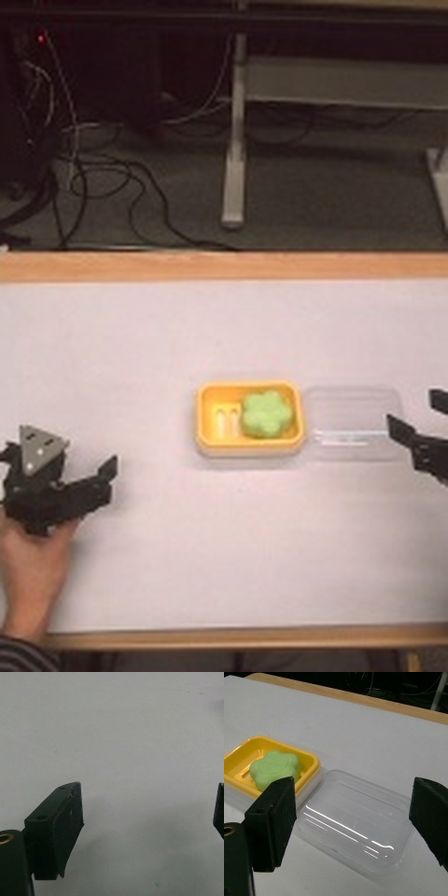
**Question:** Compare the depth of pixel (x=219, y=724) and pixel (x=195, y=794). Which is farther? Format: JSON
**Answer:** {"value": "pixel (x=219, y=724)"}

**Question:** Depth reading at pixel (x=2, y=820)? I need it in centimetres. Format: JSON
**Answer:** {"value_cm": 14.0}

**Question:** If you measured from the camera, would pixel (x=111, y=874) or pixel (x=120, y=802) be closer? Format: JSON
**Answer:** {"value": "pixel (x=111, y=874)"}

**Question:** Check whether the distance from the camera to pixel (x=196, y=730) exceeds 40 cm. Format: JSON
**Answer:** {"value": false}

